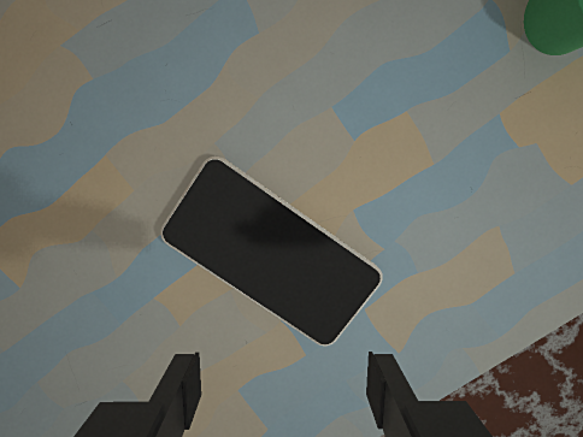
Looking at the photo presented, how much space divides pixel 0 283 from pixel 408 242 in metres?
0.29

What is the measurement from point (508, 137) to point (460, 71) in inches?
2.12

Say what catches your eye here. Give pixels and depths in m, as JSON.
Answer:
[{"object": "cylinder", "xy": [560, 21], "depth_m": 0.181}, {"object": "phone", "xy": [270, 252], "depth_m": 0.217}]

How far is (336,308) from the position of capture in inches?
8.80

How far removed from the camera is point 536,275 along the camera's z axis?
0.752ft

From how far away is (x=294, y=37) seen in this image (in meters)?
0.20

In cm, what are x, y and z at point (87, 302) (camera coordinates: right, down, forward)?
(-14.6, 6.1, 23.1)

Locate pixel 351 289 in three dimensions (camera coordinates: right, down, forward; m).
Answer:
(0.041, 0.049, 0.221)

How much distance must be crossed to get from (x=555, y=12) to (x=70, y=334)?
1.207 ft

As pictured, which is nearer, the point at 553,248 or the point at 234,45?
the point at 234,45

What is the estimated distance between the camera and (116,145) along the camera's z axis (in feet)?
0.70

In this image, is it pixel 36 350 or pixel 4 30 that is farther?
pixel 36 350

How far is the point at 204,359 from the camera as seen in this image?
9.36 inches

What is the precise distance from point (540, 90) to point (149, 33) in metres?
0.25

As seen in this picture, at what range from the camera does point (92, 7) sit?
7.92 inches

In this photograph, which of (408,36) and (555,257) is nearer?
(408,36)

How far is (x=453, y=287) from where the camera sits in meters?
0.23

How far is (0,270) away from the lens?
226mm
